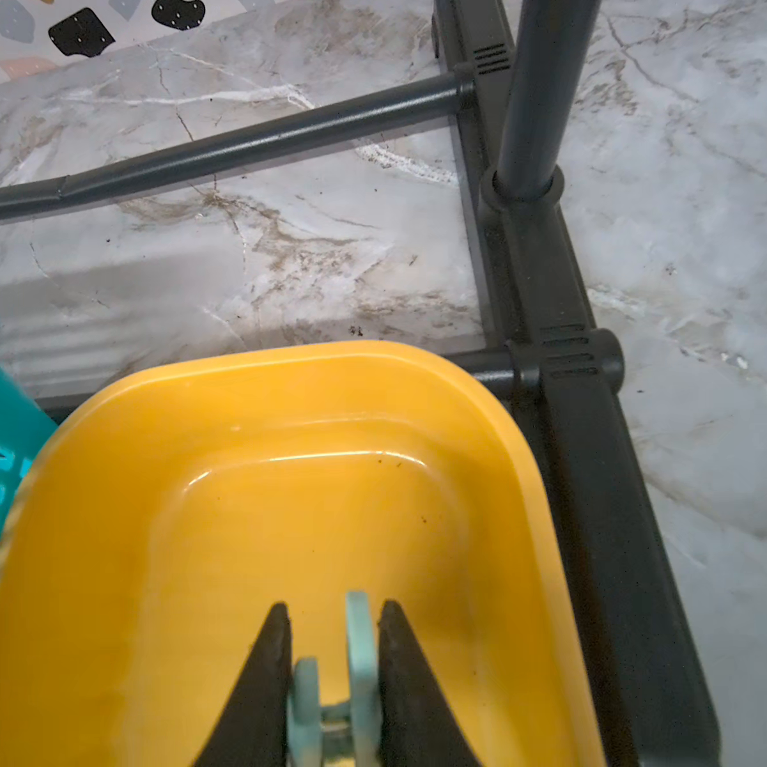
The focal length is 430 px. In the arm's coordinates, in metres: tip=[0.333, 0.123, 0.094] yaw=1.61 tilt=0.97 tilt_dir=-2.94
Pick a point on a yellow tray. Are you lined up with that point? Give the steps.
Yellow tray: at (296, 475)
Spot straight below the gripper: (338, 626)
Gap right in the image ≈ -0.035 m
Gap up in the image ≈ 0.054 m
Image right, in the arm's axes = (cos(yaw), sin(yaw)) = (cos(1.61), sin(1.61)) = (-0.039, 0.999)
Image up, in the arm's axes = (-sin(yaw), cos(yaw)) = (-0.999, -0.039)
Move = gap right × image right + gap up × image up = -0.035 × (-0.039, 0.999) + 0.054 × (-0.999, -0.039) = (-0.053, -0.037) m
Target = tip + move = (0.333, 0.123) + (-0.053, -0.037) = (0.280, 0.086) m
Length of the move = √((-0.053)² + (-0.037)²) = 0.065 m
Lined up (within 0.02 m)? 0.065 ≥ 0.02, so no
